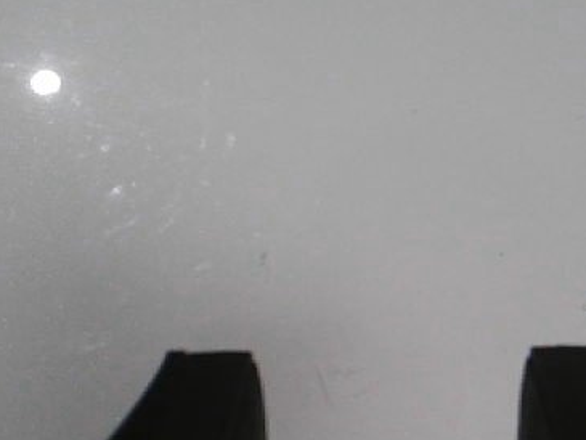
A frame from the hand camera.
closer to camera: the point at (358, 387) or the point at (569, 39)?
Closer: the point at (358, 387)
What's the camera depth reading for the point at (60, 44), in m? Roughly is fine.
The point at (60, 44) sits about 0.38 m away.
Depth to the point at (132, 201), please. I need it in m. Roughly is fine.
0.35 m.
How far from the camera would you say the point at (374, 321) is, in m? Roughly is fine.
Roughly 0.34 m.
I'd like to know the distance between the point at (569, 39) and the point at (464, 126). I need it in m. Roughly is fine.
About 0.08 m.
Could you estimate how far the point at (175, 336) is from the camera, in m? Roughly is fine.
0.33 m, roughly.
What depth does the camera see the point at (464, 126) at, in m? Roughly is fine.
Around 0.38 m.
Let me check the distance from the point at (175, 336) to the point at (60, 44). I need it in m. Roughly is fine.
0.15 m or so.
